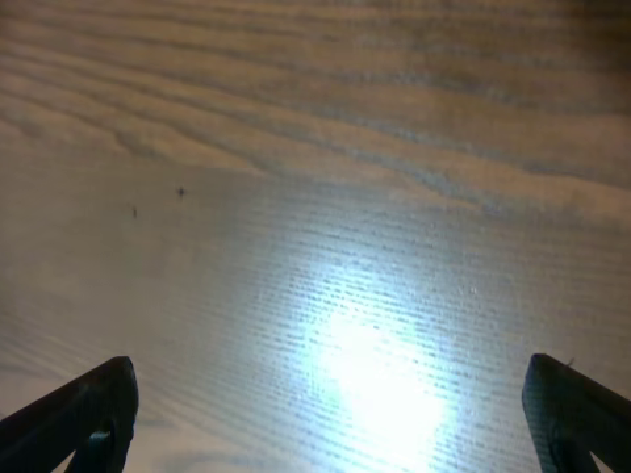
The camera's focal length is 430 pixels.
Where along the depth axis is the spot at pixel <143, 409>, counting from the camera? Measure in centimetres. Just the number.
30.3
I need to know if the spot at pixel <613, 410> is closer than 4 cm to the camera.
no
Could you work out the distance between the spot at pixel <309, 72> and the spot at pixel <464, 443>? Measure in centimetres. Just the number.
20.5
